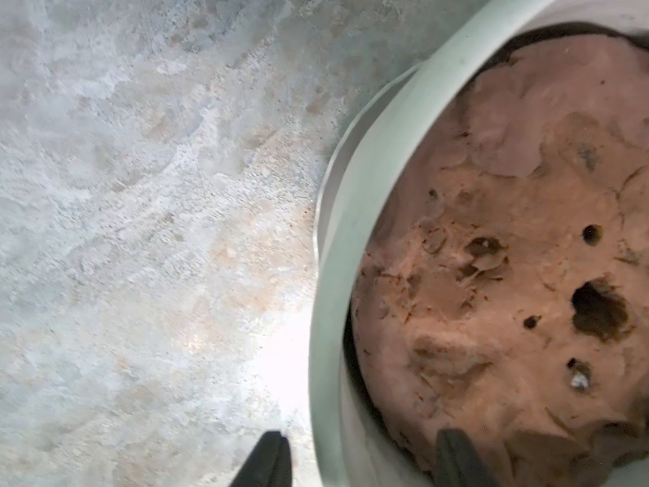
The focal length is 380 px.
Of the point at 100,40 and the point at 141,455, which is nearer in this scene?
the point at 100,40

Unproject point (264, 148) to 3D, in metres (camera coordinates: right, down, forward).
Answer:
(-0.036, -0.057, 0.245)

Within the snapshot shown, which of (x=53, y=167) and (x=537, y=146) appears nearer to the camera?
(x=537, y=146)

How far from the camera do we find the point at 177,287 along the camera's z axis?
10.49 inches

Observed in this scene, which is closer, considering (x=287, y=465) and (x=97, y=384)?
(x=287, y=465)

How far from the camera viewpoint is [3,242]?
264 millimetres

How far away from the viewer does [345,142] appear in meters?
0.24

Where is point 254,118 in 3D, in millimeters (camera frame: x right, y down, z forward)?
(-43, -73, 241)

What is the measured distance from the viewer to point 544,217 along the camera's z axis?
118 millimetres

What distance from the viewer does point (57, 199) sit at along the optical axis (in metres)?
0.26

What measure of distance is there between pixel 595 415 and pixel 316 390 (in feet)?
0.43

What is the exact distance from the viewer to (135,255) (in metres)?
0.26

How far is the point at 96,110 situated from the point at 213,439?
22.2 cm

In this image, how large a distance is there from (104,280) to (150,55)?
0.451 ft

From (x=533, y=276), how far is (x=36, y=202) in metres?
0.29

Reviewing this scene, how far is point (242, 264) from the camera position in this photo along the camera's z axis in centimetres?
26.1

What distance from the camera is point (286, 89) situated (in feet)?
0.78
